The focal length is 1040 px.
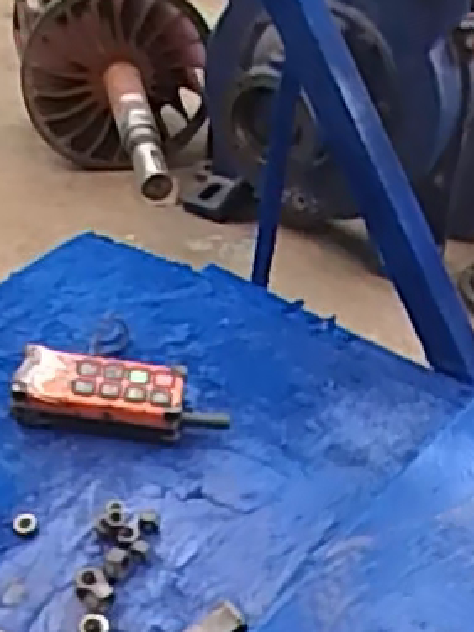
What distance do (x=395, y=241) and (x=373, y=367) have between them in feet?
1.407

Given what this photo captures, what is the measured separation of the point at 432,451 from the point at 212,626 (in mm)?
286

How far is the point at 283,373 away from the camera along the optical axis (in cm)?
106.2

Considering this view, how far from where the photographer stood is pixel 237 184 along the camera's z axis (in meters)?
1.696

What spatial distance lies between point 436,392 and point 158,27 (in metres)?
0.828

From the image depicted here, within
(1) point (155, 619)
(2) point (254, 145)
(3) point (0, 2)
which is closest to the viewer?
(1) point (155, 619)

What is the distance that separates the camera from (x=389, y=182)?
1.087 m

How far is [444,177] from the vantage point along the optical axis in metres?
1.670

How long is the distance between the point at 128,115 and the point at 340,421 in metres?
0.747

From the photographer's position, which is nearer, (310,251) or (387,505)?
(387,505)

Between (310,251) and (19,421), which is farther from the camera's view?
(310,251)

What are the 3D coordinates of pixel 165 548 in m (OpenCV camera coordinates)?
(-0.060, 0.196, 0.859)

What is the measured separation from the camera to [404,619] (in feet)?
2.613

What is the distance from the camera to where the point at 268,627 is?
769mm

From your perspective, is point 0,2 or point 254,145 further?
point 0,2

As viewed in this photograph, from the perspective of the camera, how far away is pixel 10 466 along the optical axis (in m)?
0.912

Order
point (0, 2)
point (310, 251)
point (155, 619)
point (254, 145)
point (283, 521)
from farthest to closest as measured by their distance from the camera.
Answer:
point (0, 2) > point (310, 251) > point (254, 145) > point (283, 521) > point (155, 619)

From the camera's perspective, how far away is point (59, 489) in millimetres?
897

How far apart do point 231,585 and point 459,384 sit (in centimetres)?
37.0

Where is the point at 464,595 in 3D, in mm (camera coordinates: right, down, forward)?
(185, 227, 835)

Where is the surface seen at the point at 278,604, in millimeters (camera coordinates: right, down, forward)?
(32, 225, 799)

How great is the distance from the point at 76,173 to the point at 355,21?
58.6 cm

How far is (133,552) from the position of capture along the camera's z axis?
2.771 ft
